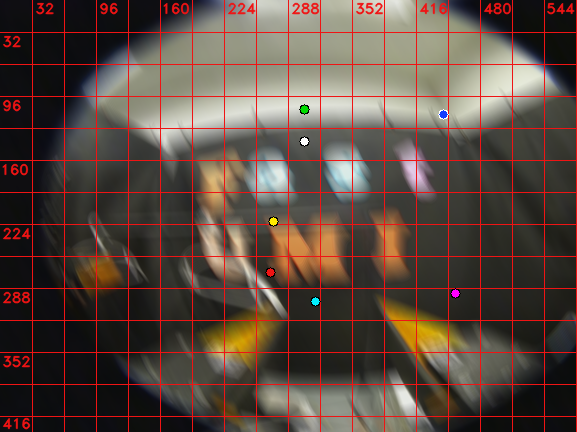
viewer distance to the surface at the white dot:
106.9 centimetres
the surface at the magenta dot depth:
77.2 centimetres
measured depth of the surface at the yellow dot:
46.8 centimetres
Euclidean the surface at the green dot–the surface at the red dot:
120.2 centimetres
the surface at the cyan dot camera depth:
95.6 centimetres
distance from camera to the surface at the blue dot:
108.0 centimetres
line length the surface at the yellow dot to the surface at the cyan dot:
73.8 centimetres
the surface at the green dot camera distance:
112.6 centimetres
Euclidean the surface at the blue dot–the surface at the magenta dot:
175.0 centimetres
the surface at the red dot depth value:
101.8 centimetres
